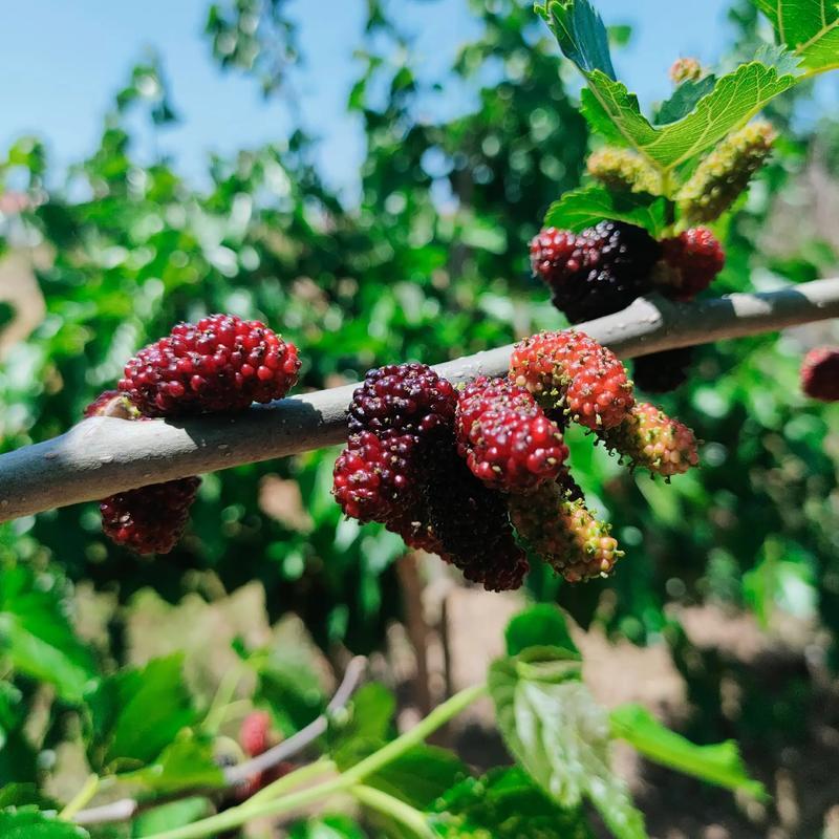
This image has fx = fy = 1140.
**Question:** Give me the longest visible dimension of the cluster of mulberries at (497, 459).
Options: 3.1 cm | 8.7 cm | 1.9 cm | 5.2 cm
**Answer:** 5.2 cm

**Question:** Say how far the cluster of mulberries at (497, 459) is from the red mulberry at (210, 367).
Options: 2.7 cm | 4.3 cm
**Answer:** 4.3 cm

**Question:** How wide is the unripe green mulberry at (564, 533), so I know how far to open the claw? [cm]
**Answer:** 1.0 cm

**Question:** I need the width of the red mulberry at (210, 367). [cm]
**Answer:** 1.4 cm

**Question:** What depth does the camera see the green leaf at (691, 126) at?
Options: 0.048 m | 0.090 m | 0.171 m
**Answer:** 0.171 m

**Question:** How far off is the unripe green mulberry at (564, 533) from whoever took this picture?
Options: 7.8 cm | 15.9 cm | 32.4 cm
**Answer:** 15.9 cm

